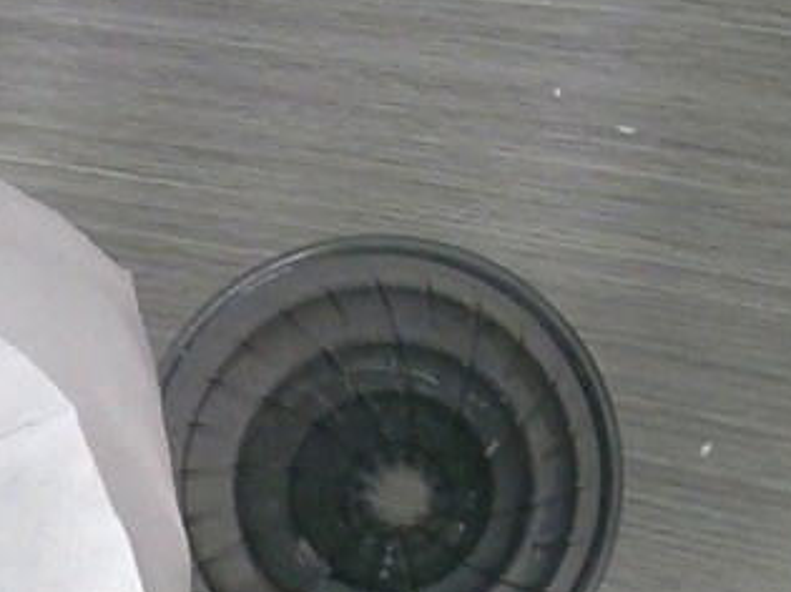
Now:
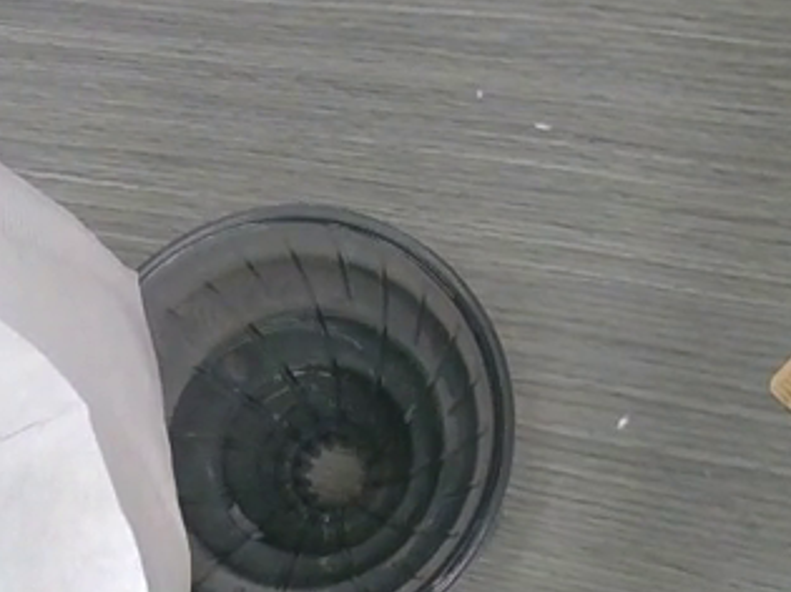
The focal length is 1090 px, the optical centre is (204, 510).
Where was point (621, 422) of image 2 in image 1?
[704, 449]
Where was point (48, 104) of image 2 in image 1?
[89, 92]
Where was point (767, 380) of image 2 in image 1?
out of view
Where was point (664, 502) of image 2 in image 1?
[748, 535]
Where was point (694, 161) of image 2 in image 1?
[788, 171]
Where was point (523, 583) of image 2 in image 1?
out of view
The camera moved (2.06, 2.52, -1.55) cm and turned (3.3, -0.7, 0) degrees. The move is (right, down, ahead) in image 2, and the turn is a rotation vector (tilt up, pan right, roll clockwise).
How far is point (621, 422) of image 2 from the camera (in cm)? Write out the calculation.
Match in image 1: (704, 449)
Lens distortion: small
Without the rotation = (704, 449) rotated by (-3.3, 0.7, 0) degrees = (719, 512)
Disparity in x = 719 - 621 = 98 px
Pixels from centre = 719 - 204 = 515 px
Depth = (focal length · move right - pixels from centre · move ahead) / disparity = (1090 · 2.06 - 515 · (-1.55)) / 98 = (2245.4 - (-798.25)) / 98 = 3043.65 / 98 = 31.1 cm
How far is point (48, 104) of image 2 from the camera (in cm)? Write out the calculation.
Match in image 1: (89, 92)
Lens distortion: small
Without the rotation = (89, 92) rotated by (-3.3, 0.7, 0) degrees = (105, 163)
Disparity in y = 163 - 104 = 59 px
Pixels from centre = 163 - 510 = -347 px
Depth = (focal length · move down - pixels from centre · move ahead) / disparity = (1090 · 2.52 - (-347) · (-1.55)) / 59 = (2746.8 - 537.85) / 59 = 2208.95 / 59 = 37.4 cm
